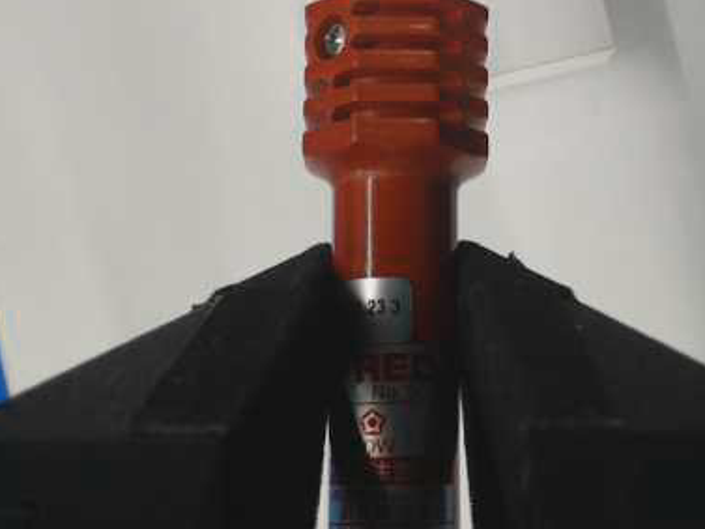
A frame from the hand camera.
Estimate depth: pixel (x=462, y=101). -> 0.154 meters
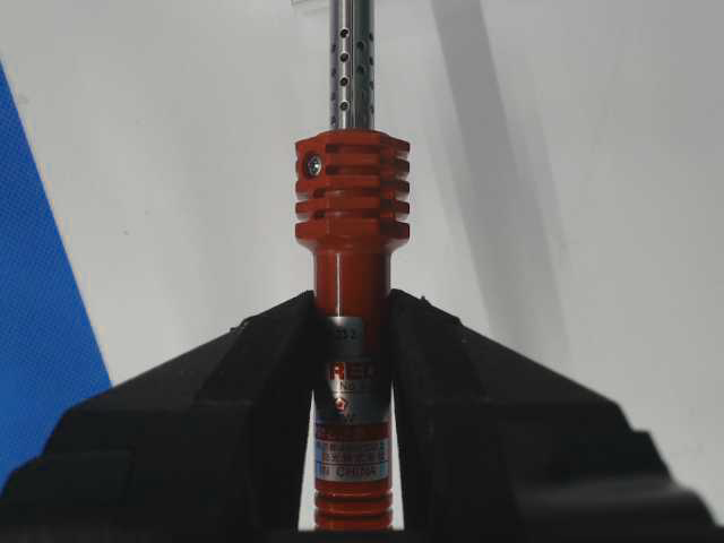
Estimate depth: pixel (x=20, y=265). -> 0.231 meters
